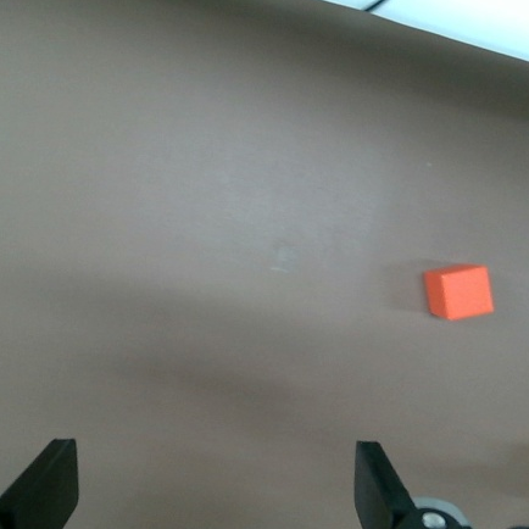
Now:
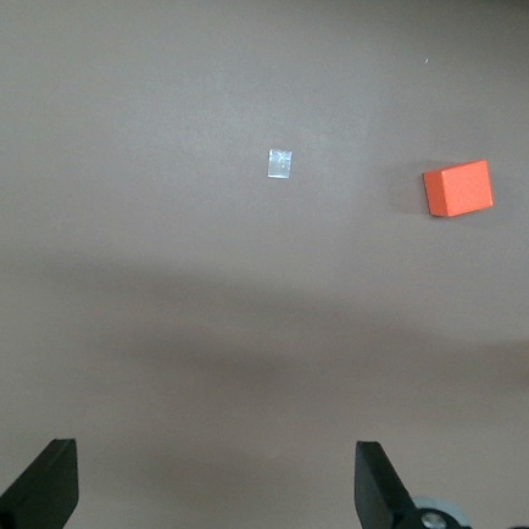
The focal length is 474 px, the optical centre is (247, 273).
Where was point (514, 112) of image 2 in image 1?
[515, 217]
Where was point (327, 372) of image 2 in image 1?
[320, 467]
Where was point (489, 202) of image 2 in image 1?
[489, 308]
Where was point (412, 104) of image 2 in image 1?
[414, 204]
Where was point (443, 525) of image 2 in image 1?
on the gripper
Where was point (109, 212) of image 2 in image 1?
[108, 295]
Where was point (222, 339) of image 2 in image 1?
[214, 428]
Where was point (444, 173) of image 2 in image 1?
[444, 276]
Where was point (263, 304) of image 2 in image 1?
[258, 394]
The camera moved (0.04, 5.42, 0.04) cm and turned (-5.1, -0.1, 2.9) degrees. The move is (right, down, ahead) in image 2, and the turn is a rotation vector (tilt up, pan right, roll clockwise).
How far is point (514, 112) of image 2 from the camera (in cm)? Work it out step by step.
Match in image 1: (515, 217)
Lens distortion: small
With the camera's turn undone = (515, 217) rotated by (5.1, 0.1, -2.9) degrees = (516, 160)
Disparity in y = 160 - 112 = 48 px
Pixels from centre = 160 - 273 = -113 px
Depth = (focal length * move down - pixels from centre * move ahead) / disparity = (474 * 5.42 - (-113) * 0.04) / 48 = (2569.08 - (-4.52)) / 48 = 2573.6 / 48 = 53.6 cm
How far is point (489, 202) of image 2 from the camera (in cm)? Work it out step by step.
Match in image 1: (489, 308)
Lens distortion: small
With the camera's turn undone = (489, 308) rotated by (5.1, 0.1, -2.9) degrees = (490, 253)
Disparity in y = 253 - 202 = 51 px
Pixels from centre = 253 - 273 = -20 px
Depth = (focal length * move down - pixels from centre * move ahead) / disparity = (474 * 5.42 - (-20) * 0.04) / 51 = (2569.08 - (-0.8)) / 51 = 2569.88 / 51 = 50.4 cm
